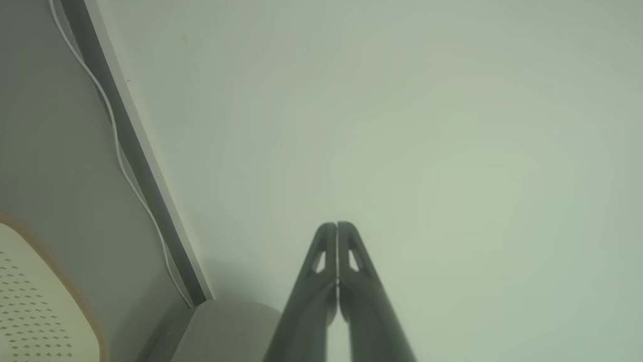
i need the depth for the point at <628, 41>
50.3 cm

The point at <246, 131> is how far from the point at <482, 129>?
49.3 cm

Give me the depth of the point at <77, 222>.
58.5 cm

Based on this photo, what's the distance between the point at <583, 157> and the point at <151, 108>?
92.5 cm

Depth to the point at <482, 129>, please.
61.0 cm

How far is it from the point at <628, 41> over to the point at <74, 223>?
106.6 cm

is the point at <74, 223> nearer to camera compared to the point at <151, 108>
yes

